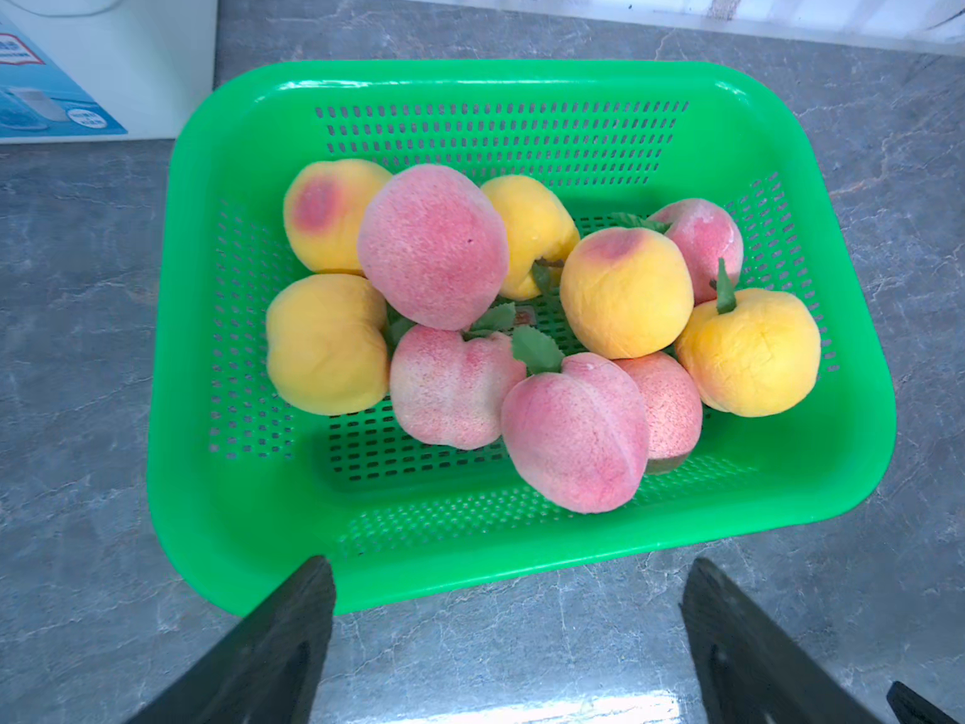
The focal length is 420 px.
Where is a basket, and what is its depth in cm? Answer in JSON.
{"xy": [543, 77], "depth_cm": 26.3}
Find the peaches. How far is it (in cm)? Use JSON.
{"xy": [628, 292], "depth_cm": 23.2}
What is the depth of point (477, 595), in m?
0.268
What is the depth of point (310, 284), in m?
0.228
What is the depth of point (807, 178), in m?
0.264
